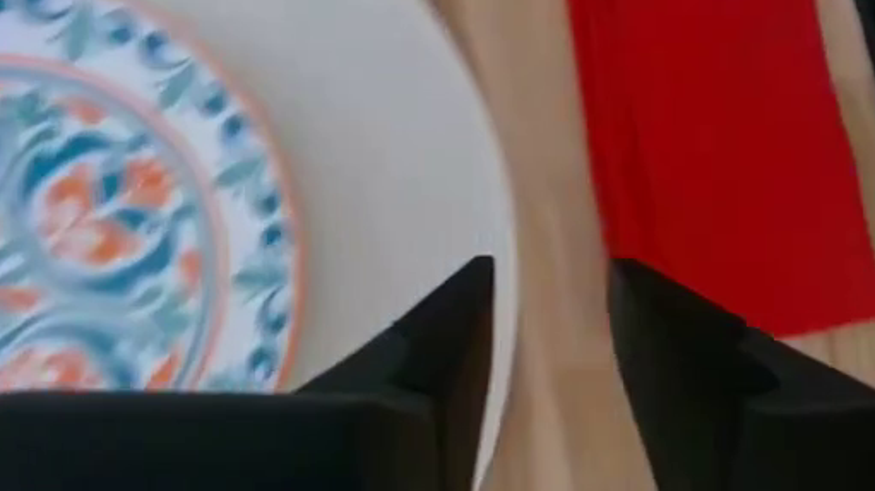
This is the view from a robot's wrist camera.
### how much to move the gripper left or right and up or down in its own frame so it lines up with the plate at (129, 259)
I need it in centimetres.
13.1 cm to the left, 2.6 cm down

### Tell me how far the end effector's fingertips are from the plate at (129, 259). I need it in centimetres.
14.7 cm

